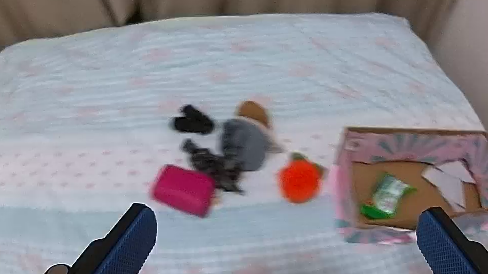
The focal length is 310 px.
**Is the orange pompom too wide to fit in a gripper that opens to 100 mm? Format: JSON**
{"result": false}

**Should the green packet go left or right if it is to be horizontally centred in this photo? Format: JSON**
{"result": "left"}

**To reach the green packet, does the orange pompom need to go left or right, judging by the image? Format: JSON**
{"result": "right"}

